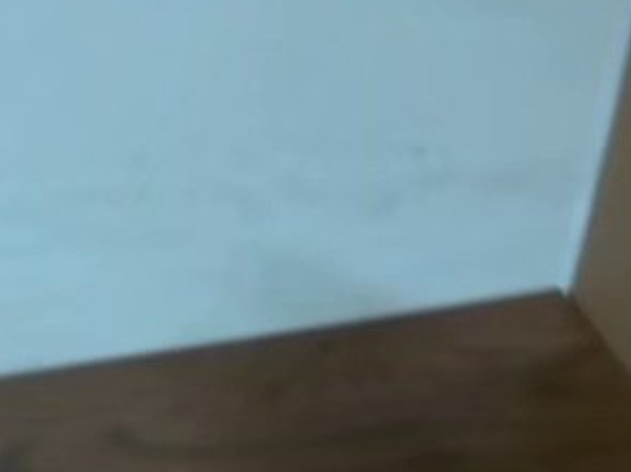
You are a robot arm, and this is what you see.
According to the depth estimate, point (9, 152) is 17 inches from the camera.
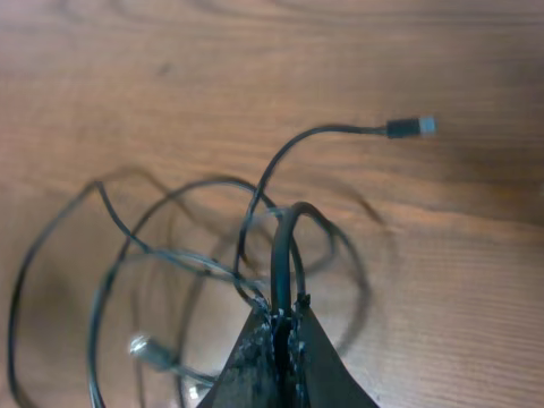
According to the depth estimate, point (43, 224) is 16 inches from the camera.
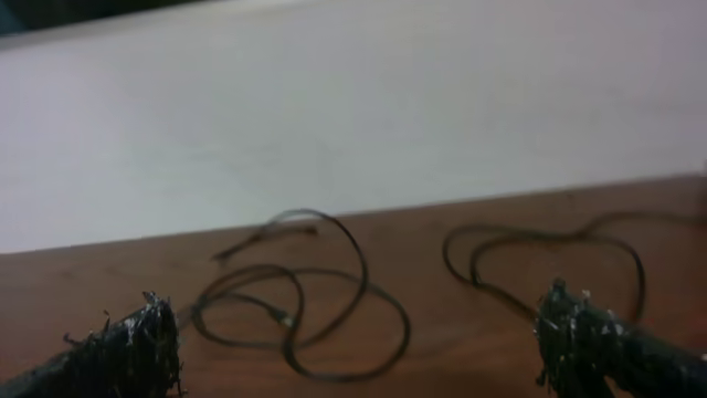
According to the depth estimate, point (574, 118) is 23 inches from the camera.
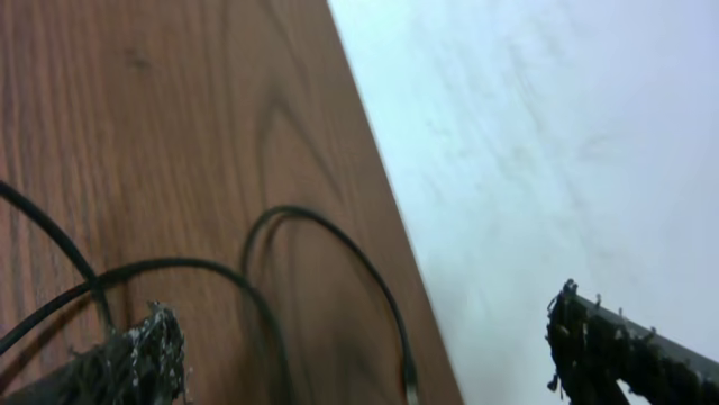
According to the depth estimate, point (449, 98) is 12 inches from the camera.
